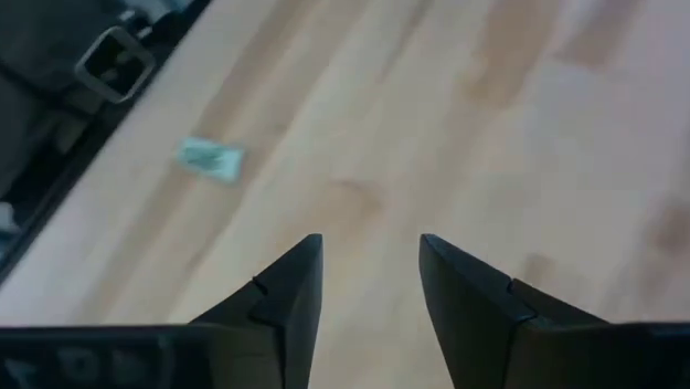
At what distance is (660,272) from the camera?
0.188 meters

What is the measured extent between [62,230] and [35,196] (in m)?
0.284

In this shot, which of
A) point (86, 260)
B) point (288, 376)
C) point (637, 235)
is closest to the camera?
point (288, 376)

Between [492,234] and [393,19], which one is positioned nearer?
[492,234]

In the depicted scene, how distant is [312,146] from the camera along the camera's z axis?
0.255 metres

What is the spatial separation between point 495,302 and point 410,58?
0.232 metres

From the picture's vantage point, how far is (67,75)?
1.656 ft

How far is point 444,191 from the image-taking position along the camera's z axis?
226 millimetres

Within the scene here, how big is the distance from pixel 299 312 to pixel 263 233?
17.4 cm

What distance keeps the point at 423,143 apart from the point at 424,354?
129mm

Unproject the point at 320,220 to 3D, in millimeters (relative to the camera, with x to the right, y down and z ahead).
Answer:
(-16, 17, 237)

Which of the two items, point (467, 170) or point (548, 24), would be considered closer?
point (467, 170)

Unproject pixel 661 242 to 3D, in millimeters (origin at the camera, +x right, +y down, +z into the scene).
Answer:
(172, 26, 193)

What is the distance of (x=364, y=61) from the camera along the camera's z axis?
10.64 inches

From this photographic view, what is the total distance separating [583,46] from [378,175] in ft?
0.533

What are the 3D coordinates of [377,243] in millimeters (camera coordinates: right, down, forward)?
(20, 30, 224)

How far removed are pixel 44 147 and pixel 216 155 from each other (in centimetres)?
40.9

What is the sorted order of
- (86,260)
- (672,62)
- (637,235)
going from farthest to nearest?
(86,260) > (672,62) > (637,235)

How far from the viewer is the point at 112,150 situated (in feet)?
0.956

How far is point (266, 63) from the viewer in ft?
0.946

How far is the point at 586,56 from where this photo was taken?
23.6cm

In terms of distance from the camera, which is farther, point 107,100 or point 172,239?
point 107,100

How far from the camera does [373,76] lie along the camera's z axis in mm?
264
